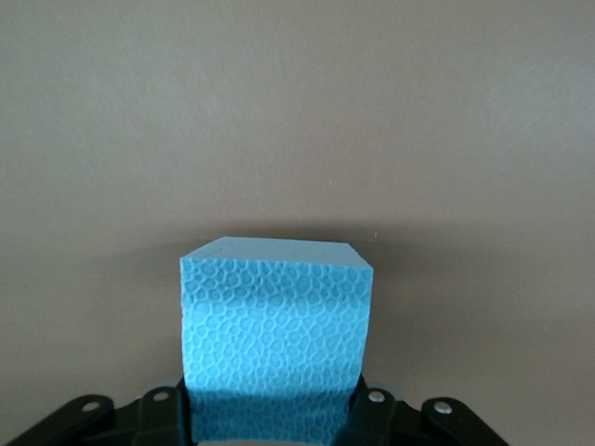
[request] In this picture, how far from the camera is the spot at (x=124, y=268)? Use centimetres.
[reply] Around 18.7 centimetres.
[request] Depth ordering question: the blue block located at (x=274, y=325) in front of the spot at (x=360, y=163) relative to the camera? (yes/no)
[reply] Yes.
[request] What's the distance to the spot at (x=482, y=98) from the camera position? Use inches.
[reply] I'd estimate 7.0 inches.
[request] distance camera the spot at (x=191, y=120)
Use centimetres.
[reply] 17.9 centimetres.
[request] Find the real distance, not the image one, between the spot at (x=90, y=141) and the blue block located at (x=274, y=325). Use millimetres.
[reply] About 132 millimetres, straight-line.
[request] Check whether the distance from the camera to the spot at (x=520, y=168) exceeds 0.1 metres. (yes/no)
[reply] Yes.
